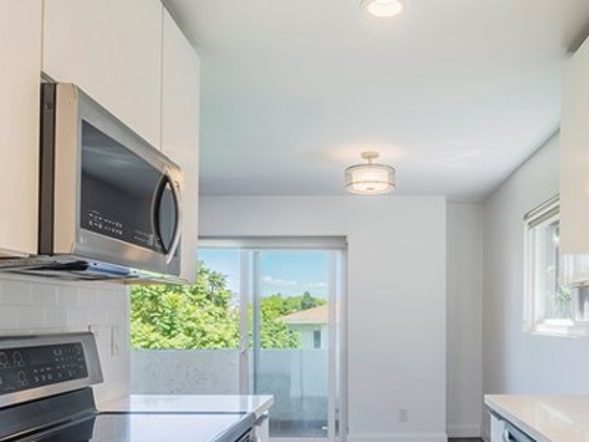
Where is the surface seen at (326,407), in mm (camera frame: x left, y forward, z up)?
(-320, 5790, -1789)

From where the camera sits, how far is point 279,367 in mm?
5837

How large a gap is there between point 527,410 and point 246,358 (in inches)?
151

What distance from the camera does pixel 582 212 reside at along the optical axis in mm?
2413

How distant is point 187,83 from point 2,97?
1.18 metres

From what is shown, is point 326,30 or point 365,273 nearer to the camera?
point 326,30

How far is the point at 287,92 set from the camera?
132 inches

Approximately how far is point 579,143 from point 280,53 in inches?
52.3

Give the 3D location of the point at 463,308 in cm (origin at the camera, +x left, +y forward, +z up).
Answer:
(-176, 623, -92)

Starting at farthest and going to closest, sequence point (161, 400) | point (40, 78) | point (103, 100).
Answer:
1. point (161, 400)
2. point (103, 100)
3. point (40, 78)

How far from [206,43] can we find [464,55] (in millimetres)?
1102

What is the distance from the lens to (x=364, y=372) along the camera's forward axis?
5.71m

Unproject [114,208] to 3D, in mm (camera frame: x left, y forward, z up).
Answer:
(443, 1684, 18)

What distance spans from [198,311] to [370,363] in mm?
1655

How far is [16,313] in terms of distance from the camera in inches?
77.5

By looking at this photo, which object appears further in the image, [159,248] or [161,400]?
[161,400]

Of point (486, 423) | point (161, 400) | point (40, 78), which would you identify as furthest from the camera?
point (486, 423)

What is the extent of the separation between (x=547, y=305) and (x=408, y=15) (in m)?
2.89

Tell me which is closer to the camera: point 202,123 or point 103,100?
point 103,100

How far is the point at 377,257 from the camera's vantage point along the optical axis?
5830 millimetres

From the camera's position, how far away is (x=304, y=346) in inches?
231

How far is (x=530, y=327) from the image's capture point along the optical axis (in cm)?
470

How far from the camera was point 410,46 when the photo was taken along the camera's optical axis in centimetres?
272
